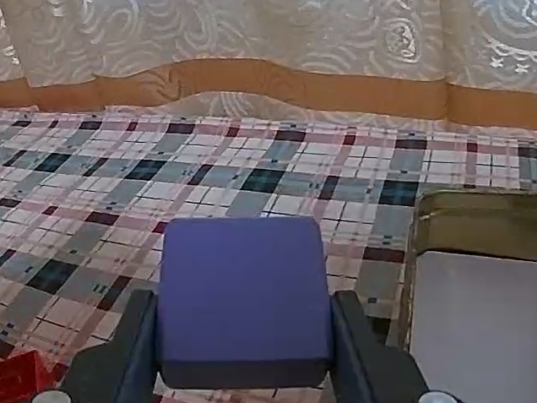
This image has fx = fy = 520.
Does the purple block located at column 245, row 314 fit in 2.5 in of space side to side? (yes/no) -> Yes
